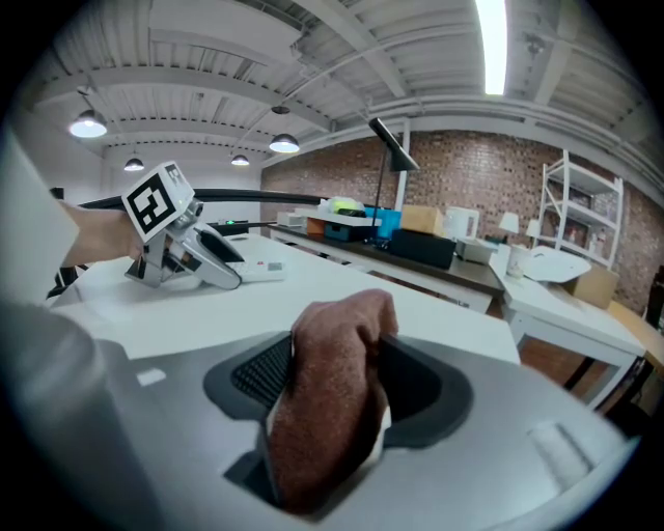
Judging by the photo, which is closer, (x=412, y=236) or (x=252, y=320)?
(x=252, y=320)

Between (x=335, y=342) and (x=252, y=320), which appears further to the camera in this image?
(x=252, y=320)

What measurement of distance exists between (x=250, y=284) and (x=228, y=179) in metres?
5.973

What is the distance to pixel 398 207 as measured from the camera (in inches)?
94.26

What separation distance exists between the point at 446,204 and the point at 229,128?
16.773 feet

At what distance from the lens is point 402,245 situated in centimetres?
47.8

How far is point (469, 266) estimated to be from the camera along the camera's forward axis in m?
0.451

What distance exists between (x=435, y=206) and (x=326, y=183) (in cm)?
243.2

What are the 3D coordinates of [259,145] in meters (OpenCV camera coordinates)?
(-2.388, -3.698, 4.152)

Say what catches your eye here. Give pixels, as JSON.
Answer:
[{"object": "bunched brown cloth", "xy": [328, 394]}]

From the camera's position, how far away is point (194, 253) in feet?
0.512

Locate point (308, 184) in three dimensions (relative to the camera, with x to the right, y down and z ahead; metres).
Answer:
(-0.652, -1.990, 3.875)

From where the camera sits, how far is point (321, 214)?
25.95 inches

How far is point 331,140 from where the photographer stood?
308.1 cm

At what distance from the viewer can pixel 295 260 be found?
345 mm

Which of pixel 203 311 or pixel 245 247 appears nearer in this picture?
pixel 203 311

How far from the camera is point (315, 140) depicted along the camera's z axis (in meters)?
3.213

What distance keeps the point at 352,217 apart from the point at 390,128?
285.6cm
